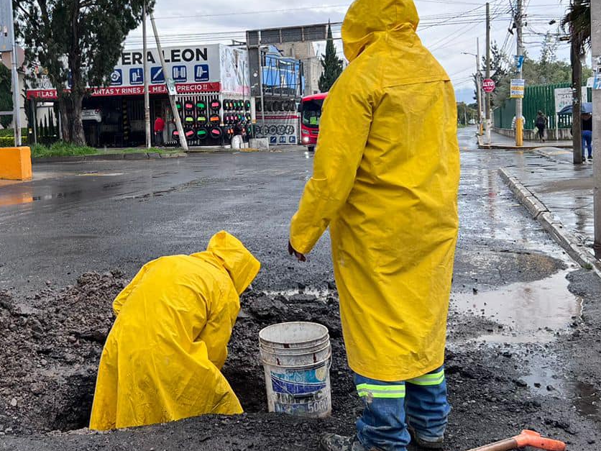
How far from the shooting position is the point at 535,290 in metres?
7.19

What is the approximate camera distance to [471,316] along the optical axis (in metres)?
6.23

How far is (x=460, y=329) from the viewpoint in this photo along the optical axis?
582 cm

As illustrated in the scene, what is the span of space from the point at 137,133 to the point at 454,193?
39340 millimetres

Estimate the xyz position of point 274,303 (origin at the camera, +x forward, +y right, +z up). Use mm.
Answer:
(6167, -217, -613)

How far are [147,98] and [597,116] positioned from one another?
29.7 metres

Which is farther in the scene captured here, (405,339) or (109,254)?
(109,254)

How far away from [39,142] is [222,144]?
32.4 feet

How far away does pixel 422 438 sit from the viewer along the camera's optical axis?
11.8ft

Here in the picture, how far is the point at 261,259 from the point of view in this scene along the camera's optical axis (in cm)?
835

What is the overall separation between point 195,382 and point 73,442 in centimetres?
65

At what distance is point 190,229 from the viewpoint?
35.3 ft

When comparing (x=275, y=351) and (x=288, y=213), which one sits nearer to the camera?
(x=275, y=351)

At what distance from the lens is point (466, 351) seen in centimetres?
526

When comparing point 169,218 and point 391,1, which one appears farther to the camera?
point 169,218

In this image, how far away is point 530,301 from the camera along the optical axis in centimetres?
677

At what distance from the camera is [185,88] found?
39853mm

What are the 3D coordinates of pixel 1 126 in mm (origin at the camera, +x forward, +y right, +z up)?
(43263, -17868, 5879)

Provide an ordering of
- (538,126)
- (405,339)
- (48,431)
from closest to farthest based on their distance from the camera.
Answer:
1. (405,339)
2. (48,431)
3. (538,126)

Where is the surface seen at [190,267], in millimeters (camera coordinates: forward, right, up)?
(3826, -561, -213)

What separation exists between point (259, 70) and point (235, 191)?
31754 mm

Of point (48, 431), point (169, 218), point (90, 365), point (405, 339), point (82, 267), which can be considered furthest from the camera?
point (169, 218)

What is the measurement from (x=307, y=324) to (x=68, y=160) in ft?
90.4
